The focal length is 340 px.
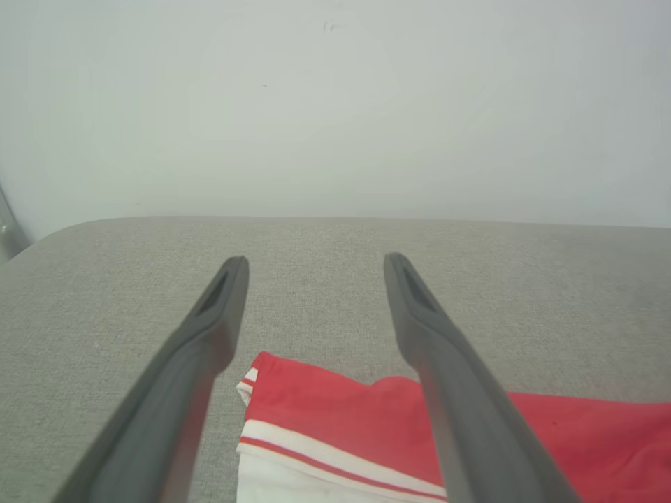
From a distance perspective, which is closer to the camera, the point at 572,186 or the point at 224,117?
the point at 224,117

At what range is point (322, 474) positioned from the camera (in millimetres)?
204

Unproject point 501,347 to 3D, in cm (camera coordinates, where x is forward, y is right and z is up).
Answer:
(29.1, 13.9, -8.1)

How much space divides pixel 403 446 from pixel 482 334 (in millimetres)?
134

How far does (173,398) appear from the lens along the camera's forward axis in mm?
65

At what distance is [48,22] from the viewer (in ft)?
1.675

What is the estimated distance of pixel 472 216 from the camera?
0.711m

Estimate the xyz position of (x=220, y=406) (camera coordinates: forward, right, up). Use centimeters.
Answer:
(23.9, -8.0, -10.7)

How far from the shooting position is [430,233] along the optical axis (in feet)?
1.526

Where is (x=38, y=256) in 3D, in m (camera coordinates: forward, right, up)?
(0.405, -0.363, -0.007)

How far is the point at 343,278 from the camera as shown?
0.366 m

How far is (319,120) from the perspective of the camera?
23.69 inches

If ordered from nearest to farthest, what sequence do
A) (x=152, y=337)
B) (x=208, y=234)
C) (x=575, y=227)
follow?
(x=152, y=337), (x=208, y=234), (x=575, y=227)

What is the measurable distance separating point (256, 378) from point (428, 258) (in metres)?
0.245

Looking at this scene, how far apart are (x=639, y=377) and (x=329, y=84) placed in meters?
0.551

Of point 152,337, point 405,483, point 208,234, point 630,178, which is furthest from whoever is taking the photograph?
point 630,178

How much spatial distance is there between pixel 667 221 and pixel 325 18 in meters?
0.832

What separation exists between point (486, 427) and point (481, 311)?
0.958 feet

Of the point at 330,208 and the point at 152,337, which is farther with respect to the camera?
the point at 330,208

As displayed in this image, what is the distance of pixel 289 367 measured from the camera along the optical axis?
24.7 cm

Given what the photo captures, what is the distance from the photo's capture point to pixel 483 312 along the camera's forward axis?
32.6 centimetres

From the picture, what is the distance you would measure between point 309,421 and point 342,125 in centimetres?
51.2

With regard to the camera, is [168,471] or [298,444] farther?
[298,444]
